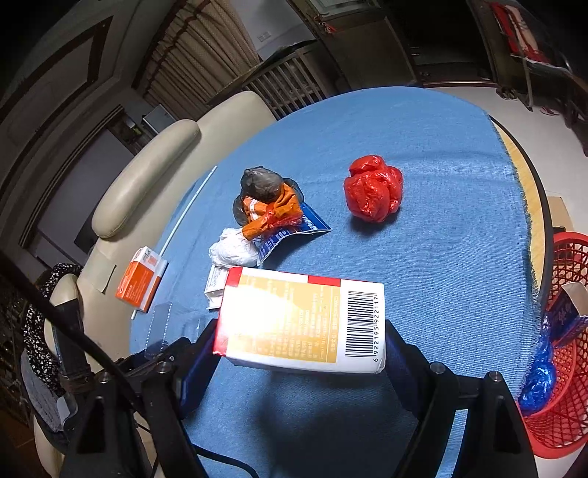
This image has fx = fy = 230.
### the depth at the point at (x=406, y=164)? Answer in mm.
About 235 millimeters from the camera.

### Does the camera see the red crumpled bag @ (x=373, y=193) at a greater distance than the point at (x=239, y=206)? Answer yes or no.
No.

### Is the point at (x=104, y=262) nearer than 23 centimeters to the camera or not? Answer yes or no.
No.

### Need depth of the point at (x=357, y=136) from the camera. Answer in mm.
336 millimeters from the camera.

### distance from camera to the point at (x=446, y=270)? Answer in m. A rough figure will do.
Depth: 0.15 meters.

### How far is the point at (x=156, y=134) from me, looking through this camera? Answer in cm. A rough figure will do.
316 centimeters or so.

